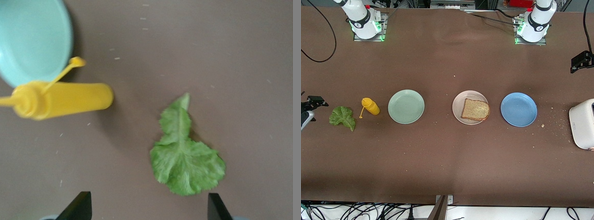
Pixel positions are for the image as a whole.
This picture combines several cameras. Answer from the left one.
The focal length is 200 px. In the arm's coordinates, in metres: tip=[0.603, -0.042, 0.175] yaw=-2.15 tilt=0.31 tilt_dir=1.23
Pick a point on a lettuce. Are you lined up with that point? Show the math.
Lettuce: at (185, 166)
Where the gripper would land: (186, 143)
Gap right in the picture ≈ -0.004 m
Gap up in the picture ≈ -0.041 m
Picture right, in the arm's axes = (cos(yaw), sin(yaw)) = (cos(-2.15), sin(-2.15)) = (-0.547, -0.837)
Picture up, in the arm's axes = (-sin(yaw), cos(yaw)) = (0.837, -0.547)
Move = gap right * picture right + gap up * picture up = -0.004 * (-0.547, -0.837) + (-0.041) * (0.837, -0.547) = (-0.032, 0.026) m
New position = tip + move = (0.603, -0.042) + (-0.032, 0.026) = (0.571, -0.016) m
Length of the move = sqrt((-0.032)^2 + 0.026^2) = 0.041 m
Lined up (within 0.02 m)? 0.041 >= 0.02, so no
